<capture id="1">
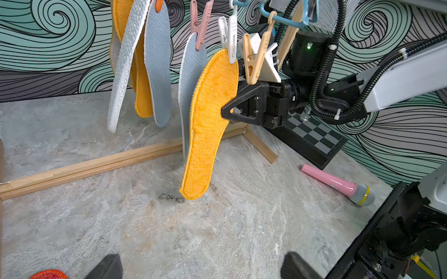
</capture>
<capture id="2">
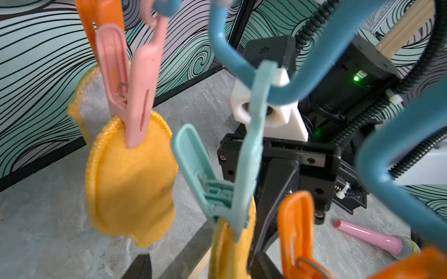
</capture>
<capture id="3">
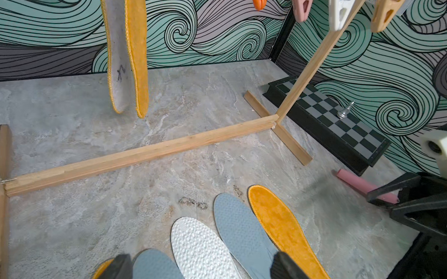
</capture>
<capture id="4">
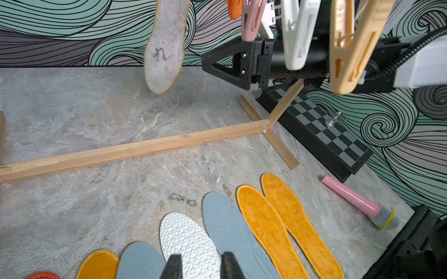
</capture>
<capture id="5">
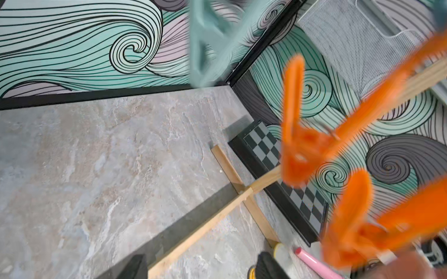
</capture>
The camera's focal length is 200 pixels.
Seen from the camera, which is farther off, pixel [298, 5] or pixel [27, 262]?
pixel [298, 5]
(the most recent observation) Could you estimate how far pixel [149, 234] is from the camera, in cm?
approx. 32.5 cm
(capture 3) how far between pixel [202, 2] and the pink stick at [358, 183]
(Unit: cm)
approx. 64.5 cm
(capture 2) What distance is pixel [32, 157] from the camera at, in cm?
approx. 34.5 cm
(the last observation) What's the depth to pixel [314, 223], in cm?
approx. 59.5 cm
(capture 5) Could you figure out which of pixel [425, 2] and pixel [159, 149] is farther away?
pixel [425, 2]
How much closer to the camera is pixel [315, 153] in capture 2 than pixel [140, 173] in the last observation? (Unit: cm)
18.7 cm
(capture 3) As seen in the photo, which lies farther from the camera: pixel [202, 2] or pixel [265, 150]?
pixel [202, 2]
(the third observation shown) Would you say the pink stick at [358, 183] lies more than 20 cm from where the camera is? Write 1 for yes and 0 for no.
1
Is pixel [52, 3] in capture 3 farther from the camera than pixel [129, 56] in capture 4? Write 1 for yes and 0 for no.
0
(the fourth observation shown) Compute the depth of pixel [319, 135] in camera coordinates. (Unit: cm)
approx. 64.2 cm
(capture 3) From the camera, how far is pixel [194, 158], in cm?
approx. 44.1 cm
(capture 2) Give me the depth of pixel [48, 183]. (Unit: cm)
approx. 32.4 cm
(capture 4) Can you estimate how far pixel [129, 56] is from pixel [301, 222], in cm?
approx. 64.0 cm
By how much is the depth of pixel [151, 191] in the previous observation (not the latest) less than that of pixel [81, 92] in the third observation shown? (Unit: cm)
9.5 cm
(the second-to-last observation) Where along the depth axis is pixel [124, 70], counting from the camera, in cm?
approx. 56.4 cm
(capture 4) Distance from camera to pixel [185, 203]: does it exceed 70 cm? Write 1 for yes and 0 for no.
0
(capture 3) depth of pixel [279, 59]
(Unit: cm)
approx. 98.0 cm
